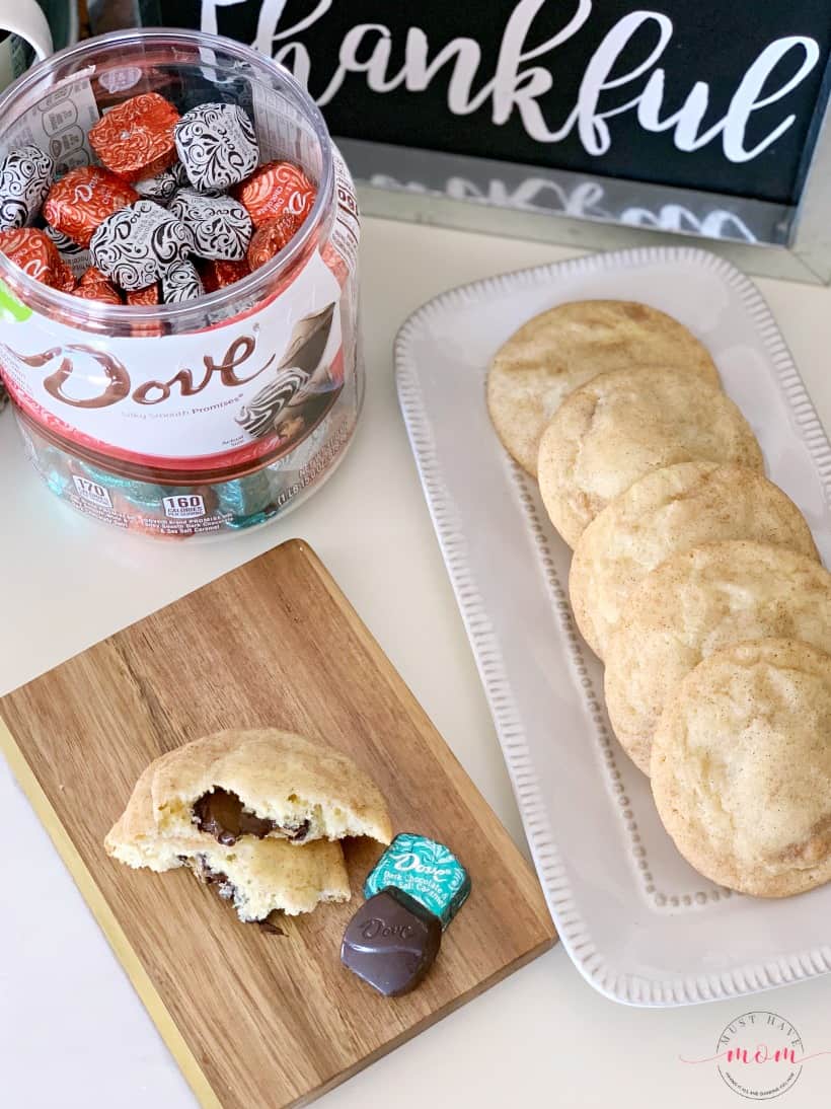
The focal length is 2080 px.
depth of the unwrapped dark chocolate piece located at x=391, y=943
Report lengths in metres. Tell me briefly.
Approximately 0.617 m.
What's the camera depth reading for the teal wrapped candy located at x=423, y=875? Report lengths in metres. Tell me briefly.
Estimated at 0.632 m.
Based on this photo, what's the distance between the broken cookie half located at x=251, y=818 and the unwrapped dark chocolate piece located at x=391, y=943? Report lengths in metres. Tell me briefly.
About 0.056 m, straight-line.
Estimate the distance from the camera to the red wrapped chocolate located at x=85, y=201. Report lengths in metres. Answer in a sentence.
The red wrapped chocolate located at x=85, y=201 sits about 0.654 m away.
